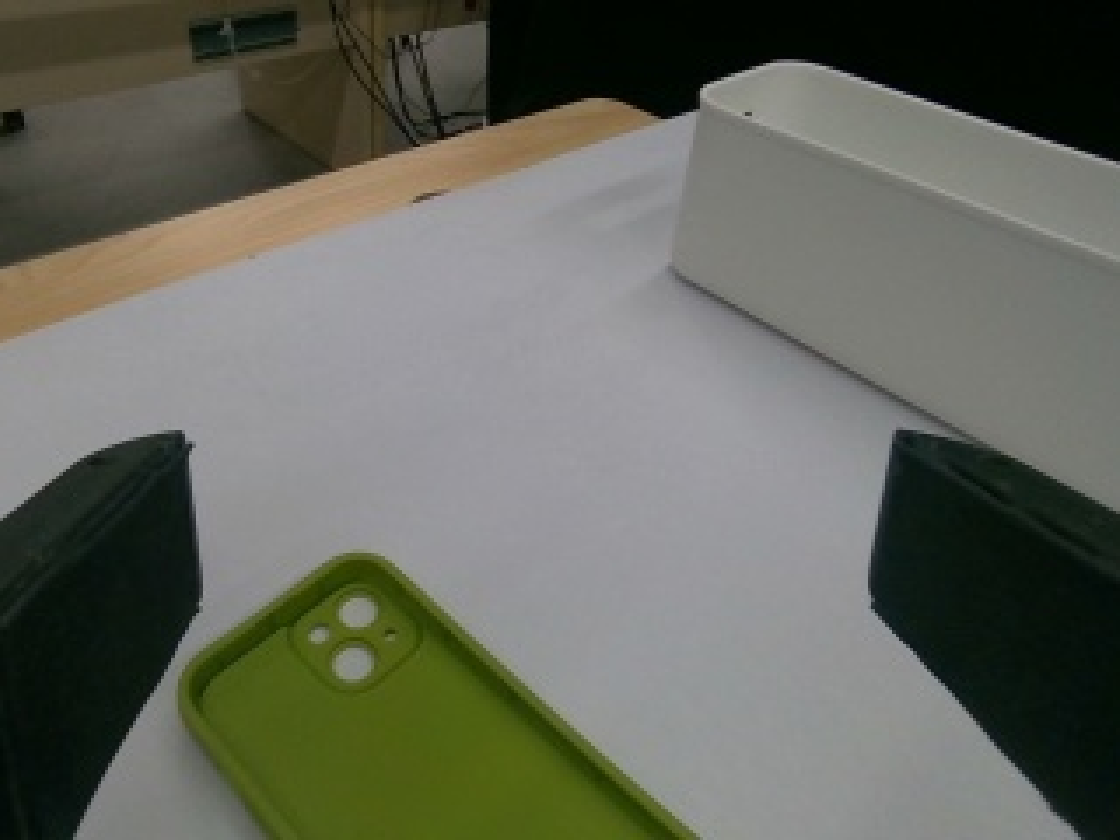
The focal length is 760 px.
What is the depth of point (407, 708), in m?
0.223
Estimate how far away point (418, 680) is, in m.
0.229
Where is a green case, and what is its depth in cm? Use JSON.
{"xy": [369, 726], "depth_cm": 21.9}
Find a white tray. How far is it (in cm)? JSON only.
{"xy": [964, 253], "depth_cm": 29.0}
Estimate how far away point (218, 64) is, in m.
1.363
